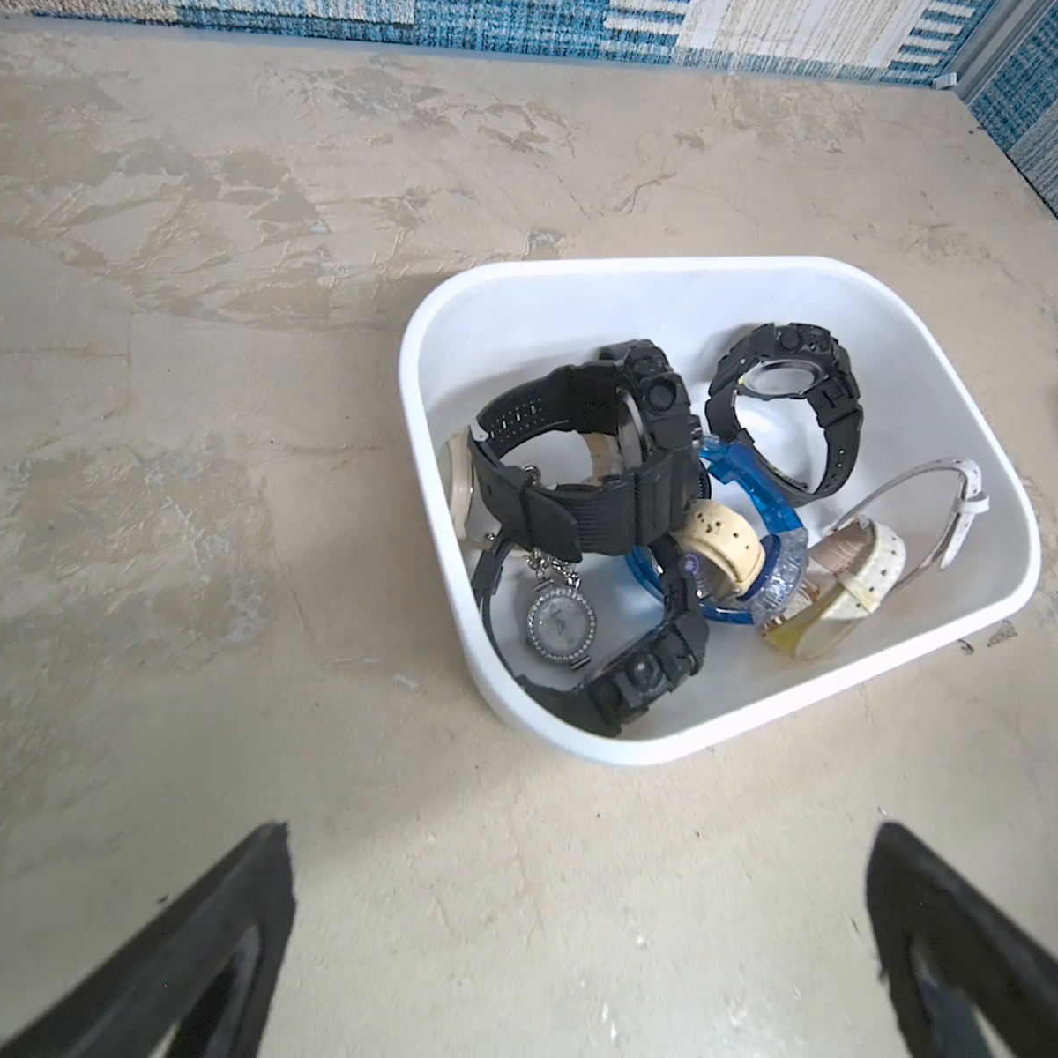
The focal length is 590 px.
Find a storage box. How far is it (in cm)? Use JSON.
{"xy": [520, 317], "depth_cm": 22.9}
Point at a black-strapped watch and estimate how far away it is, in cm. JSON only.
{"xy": [791, 361], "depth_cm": 27.1}
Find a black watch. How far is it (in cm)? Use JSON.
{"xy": [661, 659], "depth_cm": 17.9}
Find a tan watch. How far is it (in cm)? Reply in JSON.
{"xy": [714, 534], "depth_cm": 19.9}
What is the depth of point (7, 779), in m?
0.164
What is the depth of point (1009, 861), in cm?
24.9
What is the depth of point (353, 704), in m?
0.198
